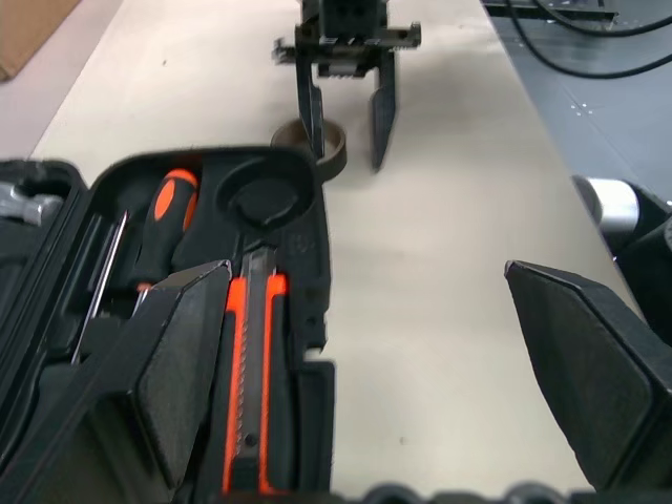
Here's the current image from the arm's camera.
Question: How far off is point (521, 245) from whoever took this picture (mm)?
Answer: About 226 mm from the camera.

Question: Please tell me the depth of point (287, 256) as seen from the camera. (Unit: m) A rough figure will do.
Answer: It's roughly 0.21 m from the lens.

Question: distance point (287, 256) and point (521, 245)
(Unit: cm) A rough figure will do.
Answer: Roughly 13 cm in a straight line.

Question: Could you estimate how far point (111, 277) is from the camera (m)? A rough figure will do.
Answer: It's 0.22 m away.

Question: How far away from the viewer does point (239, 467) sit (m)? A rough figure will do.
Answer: I'd say 0.16 m.

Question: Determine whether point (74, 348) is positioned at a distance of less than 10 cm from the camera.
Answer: no

